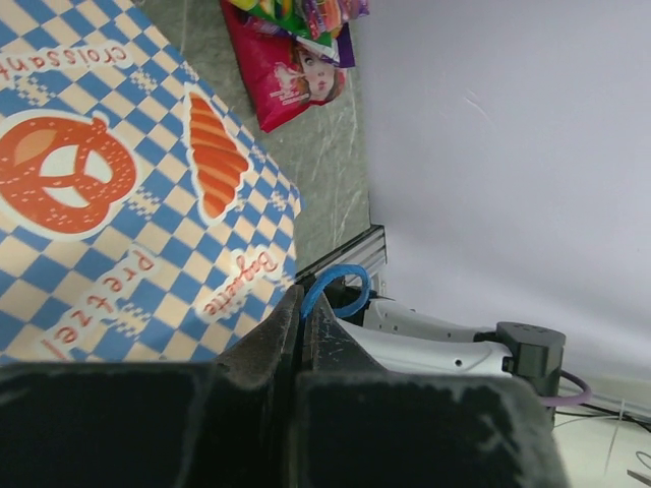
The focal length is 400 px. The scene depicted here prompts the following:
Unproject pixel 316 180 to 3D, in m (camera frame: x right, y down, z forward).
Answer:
(-0.013, -0.113, 0.676)

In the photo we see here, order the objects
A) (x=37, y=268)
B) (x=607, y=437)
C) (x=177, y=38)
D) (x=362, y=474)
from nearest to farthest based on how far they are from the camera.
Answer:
(x=362, y=474) < (x=37, y=268) < (x=177, y=38) < (x=607, y=437)

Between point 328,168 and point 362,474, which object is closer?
point 362,474

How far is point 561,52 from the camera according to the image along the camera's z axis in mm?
617

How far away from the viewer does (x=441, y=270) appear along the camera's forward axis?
0.879m

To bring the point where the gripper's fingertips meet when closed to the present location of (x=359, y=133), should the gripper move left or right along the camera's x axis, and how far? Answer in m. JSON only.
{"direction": "right", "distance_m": 0.067}

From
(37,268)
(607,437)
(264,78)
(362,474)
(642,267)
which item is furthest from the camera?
(607,437)

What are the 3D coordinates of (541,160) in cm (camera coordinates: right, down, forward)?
(38.0, -15.2, 69.2)

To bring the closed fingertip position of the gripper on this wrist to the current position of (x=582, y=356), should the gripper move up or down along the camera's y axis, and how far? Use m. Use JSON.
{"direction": "down", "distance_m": 0.203}

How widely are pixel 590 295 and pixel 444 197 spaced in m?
0.329

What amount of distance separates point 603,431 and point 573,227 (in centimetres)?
41.9

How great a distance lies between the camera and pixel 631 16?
1.847 feet

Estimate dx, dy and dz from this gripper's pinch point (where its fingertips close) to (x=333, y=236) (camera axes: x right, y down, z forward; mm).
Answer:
(15, -38, 590)

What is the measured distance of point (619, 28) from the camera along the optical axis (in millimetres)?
573

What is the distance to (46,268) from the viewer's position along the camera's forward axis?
14.4 cm

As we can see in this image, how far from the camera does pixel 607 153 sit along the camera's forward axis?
63.9 cm

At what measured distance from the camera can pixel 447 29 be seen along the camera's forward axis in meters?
0.691

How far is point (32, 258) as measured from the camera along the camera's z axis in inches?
5.58

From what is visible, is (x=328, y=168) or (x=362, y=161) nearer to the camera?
(x=328, y=168)

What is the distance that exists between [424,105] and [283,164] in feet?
1.092

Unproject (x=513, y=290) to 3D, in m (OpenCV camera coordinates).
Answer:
(0.388, 0.089, 0.815)

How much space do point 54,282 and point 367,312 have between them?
1.508 ft

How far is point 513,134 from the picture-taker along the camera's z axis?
0.699m

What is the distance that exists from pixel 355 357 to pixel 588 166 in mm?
738

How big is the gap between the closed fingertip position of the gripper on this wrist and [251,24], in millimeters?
422

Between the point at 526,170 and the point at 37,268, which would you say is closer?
the point at 37,268

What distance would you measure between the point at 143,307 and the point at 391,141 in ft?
2.381
